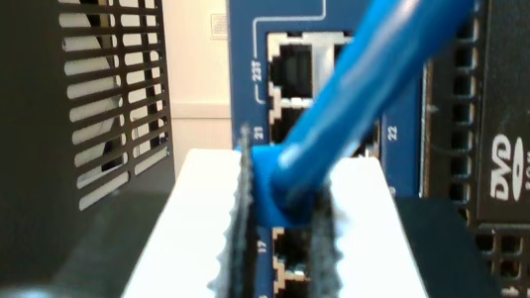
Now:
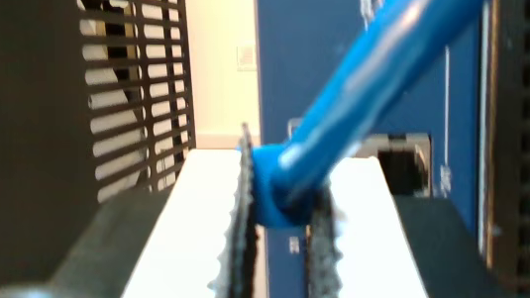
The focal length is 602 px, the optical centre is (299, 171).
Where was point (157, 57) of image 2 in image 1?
[130, 9]
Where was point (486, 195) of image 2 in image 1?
[427, 78]
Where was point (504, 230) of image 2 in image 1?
[441, 108]
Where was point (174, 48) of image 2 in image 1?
[147, 1]
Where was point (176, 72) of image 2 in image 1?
[149, 26]
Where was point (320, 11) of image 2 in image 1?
out of view
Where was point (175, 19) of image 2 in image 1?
out of view
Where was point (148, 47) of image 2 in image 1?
out of view
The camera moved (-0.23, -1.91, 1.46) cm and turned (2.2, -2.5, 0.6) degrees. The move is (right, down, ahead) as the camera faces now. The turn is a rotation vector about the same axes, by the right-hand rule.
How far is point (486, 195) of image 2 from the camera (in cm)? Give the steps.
Match in image 1: (427, 78)
Lens distortion: small
With the camera's turn undone = (427, 78) rotated by (-2.2, 2.5, -0.6) degrees = (453, 99)
Disparity in y = 99 − 195 = -96 px
Pixels from centre = 99 − 171 = -72 px
Depth = (focal length × move down − pixels from centre × move ahead) ÷ disparity = (602 × (-1.91) − (-72) × 1.46) ÷ (-96) = (-1149.82 − (-105.12)) ÷ (-96) = -1044.7 ÷ (-96) = 10.9 cm
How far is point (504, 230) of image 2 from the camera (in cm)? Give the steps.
Match in image 1: (441, 108)
Lens distortion: small
With the camera's turn undone = (441, 108) rotated by (-2.2, 2.5, -0.6) degrees = (468, 129)
Disparity in y = 129 − 230 = -101 px
Pixels from centre = 129 − 171 = -42 px
Depth = (focal length × move down − pixels from centre × move ahead) ÷ disparity = (602 × (-1.91) − (-42) × 1.46) ÷ (-101) = (-1149.82 − (-61.32)) ÷ (-101) = -1088.5 ÷ (-101) = 10.8 cm
